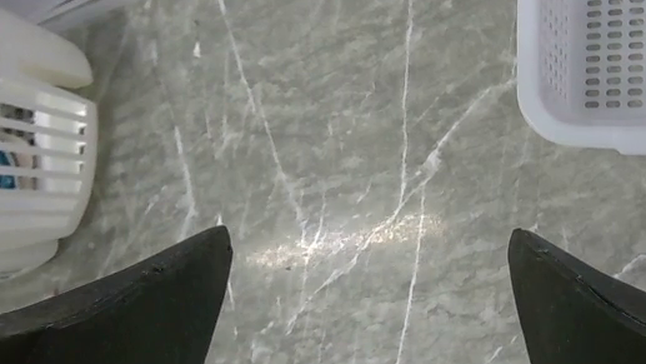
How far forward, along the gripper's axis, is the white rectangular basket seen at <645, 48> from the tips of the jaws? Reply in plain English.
Around 25.2cm forward.
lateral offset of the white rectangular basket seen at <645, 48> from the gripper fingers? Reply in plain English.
I'd say 21.2cm right.
